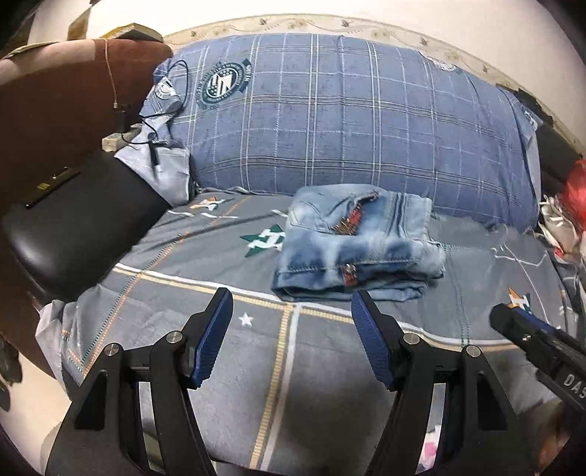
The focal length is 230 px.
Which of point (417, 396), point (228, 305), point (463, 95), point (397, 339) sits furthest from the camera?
point (463, 95)

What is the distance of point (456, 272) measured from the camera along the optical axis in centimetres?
30.8

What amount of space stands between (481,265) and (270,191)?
0.50 m

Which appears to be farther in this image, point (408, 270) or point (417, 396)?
point (408, 270)

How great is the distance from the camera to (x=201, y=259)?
1.071ft

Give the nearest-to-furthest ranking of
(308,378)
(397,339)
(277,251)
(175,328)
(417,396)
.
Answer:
(417,396) → (397,339) → (308,378) → (175,328) → (277,251)

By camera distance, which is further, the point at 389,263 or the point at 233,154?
the point at 233,154

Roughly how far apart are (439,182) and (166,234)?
62.6cm

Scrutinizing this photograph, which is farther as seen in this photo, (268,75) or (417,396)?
(268,75)

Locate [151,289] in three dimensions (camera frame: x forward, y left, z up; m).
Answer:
(0.273, 0.200, -0.072)

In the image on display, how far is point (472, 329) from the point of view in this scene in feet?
0.72

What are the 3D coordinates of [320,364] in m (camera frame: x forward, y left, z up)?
(0.205, -0.028, -0.128)

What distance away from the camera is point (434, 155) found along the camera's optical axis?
462mm

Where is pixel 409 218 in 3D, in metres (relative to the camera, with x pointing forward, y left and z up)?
(0.314, -0.176, 0.030)

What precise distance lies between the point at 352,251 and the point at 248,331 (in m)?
0.14

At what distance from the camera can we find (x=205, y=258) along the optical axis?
33.0 centimetres

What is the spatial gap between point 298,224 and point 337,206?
0.228 feet

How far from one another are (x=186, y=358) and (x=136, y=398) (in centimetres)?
2.9

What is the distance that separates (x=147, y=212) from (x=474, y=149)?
2.663 feet

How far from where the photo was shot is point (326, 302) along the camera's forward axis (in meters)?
0.27

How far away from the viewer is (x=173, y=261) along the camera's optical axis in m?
0.32

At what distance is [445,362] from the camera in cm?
6.1

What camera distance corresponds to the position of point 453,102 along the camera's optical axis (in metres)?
0.42
